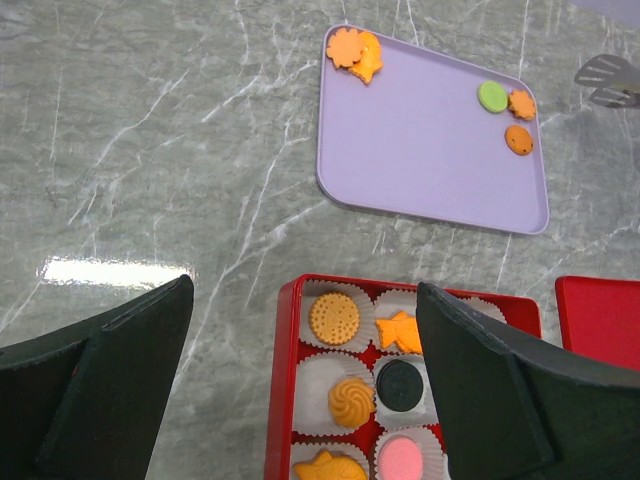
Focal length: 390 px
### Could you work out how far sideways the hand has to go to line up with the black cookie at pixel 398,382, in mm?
right by 80 millimetres

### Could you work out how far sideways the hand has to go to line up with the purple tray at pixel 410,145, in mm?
right by 108 millimetres

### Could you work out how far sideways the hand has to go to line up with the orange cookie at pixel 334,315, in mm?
right by 19 millimetres

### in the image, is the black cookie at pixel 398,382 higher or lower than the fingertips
lower

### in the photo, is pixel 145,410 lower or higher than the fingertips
lower

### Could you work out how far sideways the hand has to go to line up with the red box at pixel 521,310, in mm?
right by 209 millimetres

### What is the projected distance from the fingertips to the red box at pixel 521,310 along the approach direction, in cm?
11.8 centimetres

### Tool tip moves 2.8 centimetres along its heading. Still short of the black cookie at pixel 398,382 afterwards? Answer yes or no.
yes

